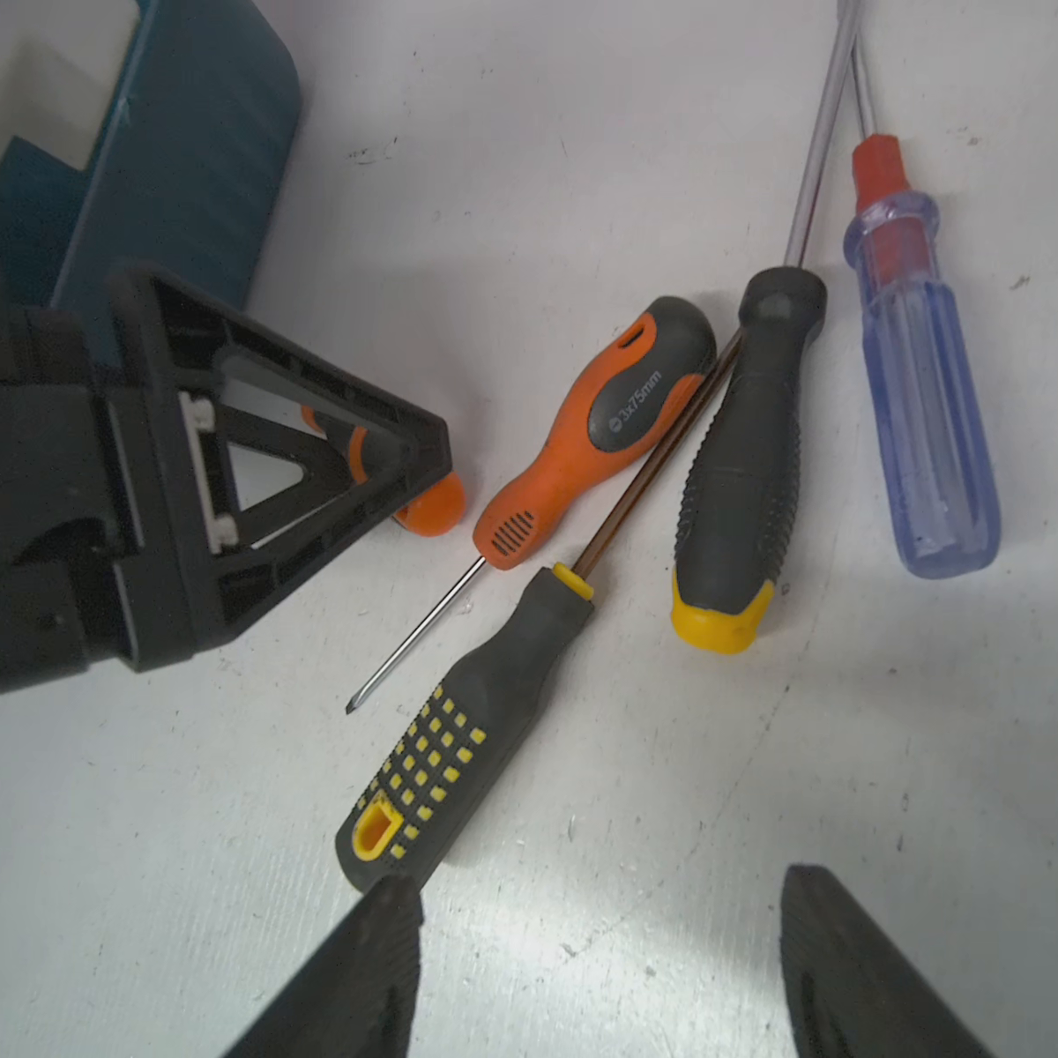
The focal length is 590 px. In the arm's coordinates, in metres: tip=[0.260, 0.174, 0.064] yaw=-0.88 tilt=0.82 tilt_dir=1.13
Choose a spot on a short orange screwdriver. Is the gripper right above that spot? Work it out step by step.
Short orange screwdriver: at (639, 380)
Spot straight below the gripper: (674, 833)
Gap right in the picture ≈ 0.001 m
Gap up in the picture ≈ 0.102 m
Picture right, in the arm's axes = (cos(yaw), sin(yaw)) = (cos(-0.88), sin(-0.88)) = (0.637, -0.771)
Picture up, in the arm's axes = (-sin(yaw), cos(yaw)) = (0.771, 0.637)
Move = gap right × picture right + gap up × picture up = 0.001 × (0.637, -0.771) + 0.102 × (0.771, 0.637) = (0.079, 0.064) m
Target = tip + move = (0.260, 0.174) + (0.079, 0.064) = (0.339, 0.238) m
Length of the move = √(0.079² + 0.064²) = 0.102 m
Lined up (within 0.02 m)? 0.102 ≥ 0.02, so no
